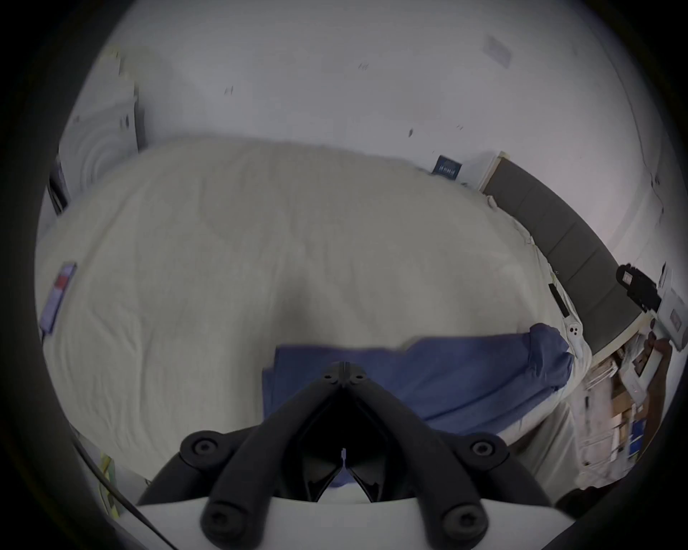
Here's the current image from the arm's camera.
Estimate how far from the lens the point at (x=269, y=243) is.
Roughly 0.321 metres.

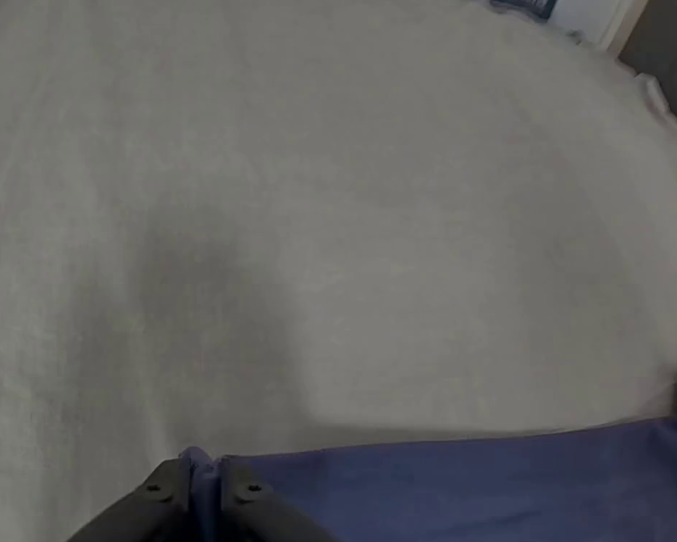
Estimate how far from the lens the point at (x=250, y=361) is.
Roughly 0.162 metres.

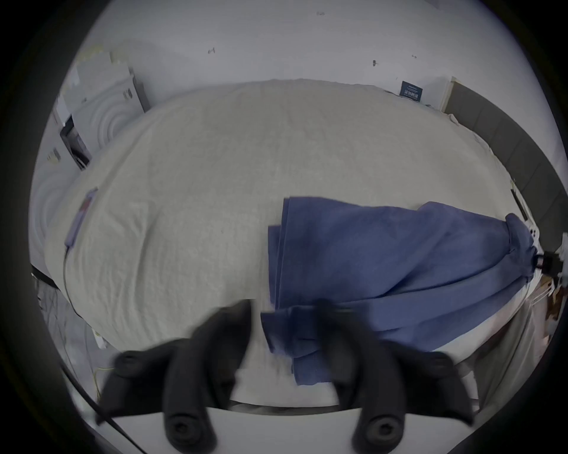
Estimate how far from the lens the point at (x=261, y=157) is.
Roughly 0.231 metres.

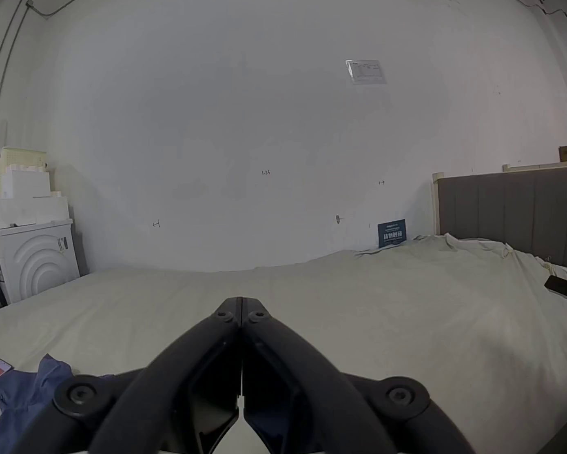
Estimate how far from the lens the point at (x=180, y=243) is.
Roughly 1.169 metres.

